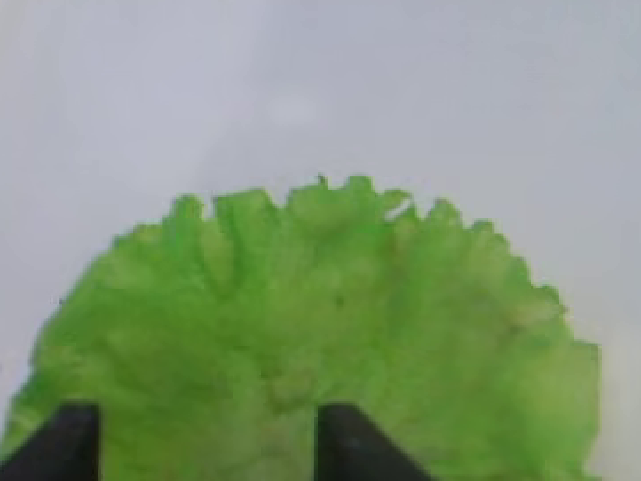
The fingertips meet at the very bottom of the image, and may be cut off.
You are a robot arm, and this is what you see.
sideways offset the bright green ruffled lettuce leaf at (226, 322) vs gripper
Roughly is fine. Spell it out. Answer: Five millimetres to the right
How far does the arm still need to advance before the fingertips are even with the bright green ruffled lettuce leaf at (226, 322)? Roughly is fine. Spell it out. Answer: Sixty-eight millimetres
